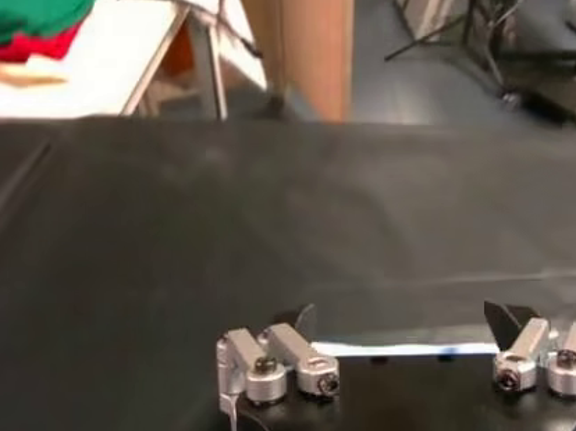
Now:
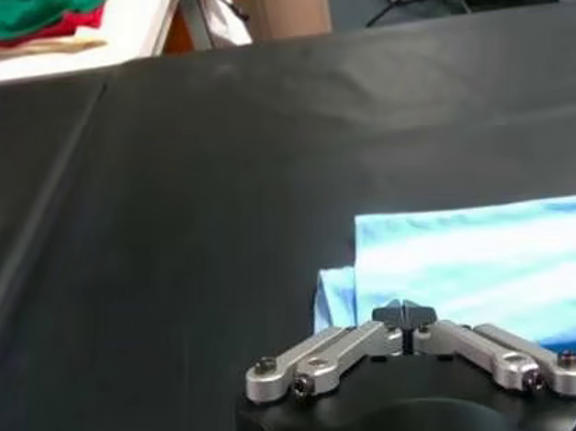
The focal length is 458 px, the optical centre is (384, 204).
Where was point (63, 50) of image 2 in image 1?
[7, 81]
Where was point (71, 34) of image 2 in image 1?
[21, 62]
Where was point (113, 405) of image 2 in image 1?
out of view
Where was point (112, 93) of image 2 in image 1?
[49, 167]
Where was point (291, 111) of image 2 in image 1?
[293, 252]
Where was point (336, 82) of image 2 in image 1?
[361, 210]
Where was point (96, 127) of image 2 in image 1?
[7, 224]
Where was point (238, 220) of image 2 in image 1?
out of view
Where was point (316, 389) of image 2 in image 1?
moved
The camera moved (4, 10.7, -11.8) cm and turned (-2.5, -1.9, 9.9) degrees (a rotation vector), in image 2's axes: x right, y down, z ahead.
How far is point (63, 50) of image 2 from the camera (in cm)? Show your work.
In image 1: (7, 81)
Lens distortion: small
With the camera's turn undone = (7, 81) rotated by (2.5, 1.9, -9.9) degrees = (12, 128)
Shift in y = 128 - 50 = 78 px
Pixels from centre = 128 - 204 = -76 px
Depth = (focal length · move down - pixels from centre · move ahead) / shift = (458 · 10.7 - (-76) · (-11.8)) / 78 = (4900.6 - 896.8) / 78 = 4003.8 / 78 = 51.3 cm
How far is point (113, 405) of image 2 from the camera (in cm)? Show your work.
In image 1: out of view, so can't triangulate
Depth by eye ≈ 23.1 cm
